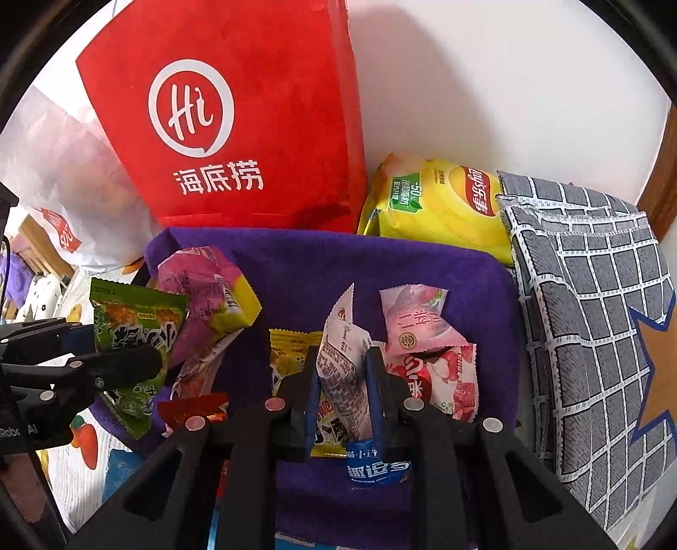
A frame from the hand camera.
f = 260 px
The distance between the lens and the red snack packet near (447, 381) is 13.8 centimetres.
